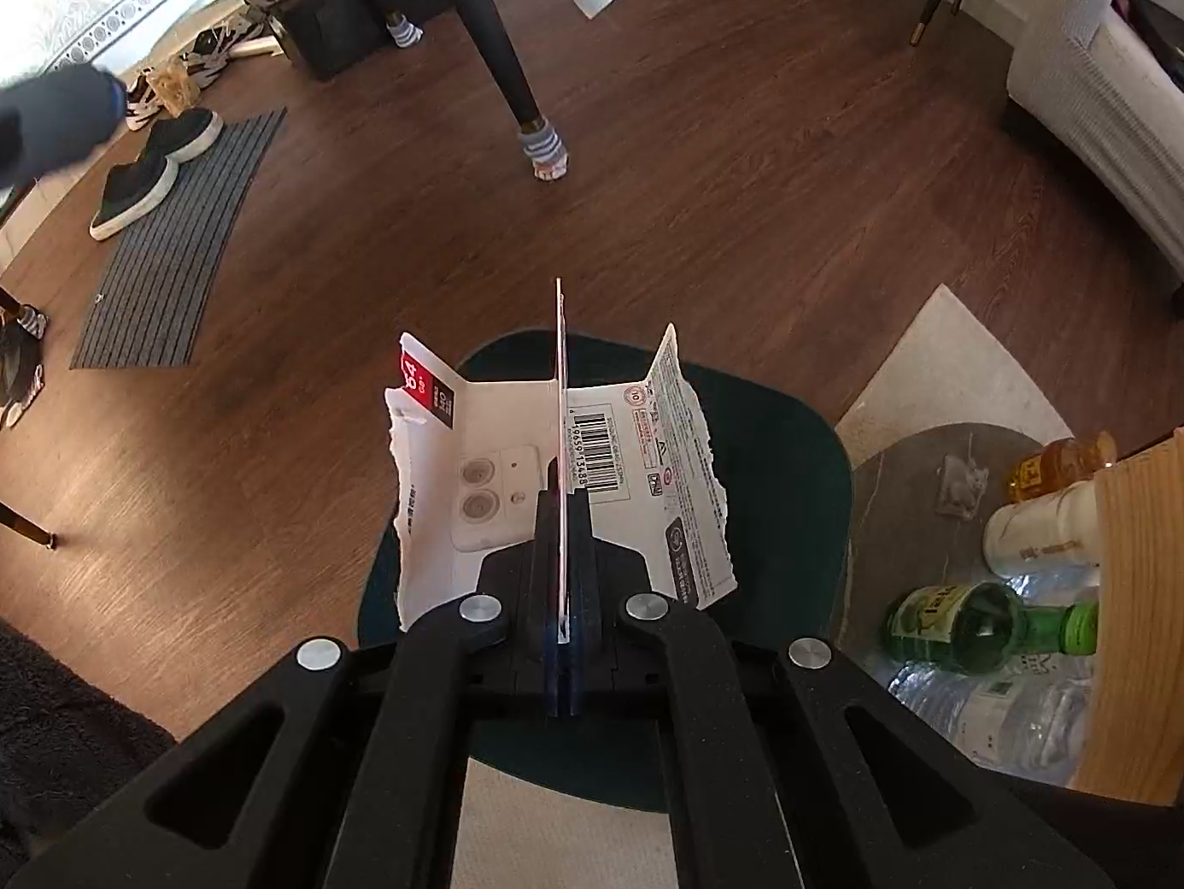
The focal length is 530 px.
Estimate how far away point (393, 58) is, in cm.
88.0
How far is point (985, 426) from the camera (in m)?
0.367
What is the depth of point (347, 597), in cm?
50.0
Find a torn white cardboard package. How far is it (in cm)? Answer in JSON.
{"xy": [475, 448], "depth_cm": 13.7}
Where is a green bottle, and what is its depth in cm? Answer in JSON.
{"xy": [969, 629], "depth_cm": 21.7}
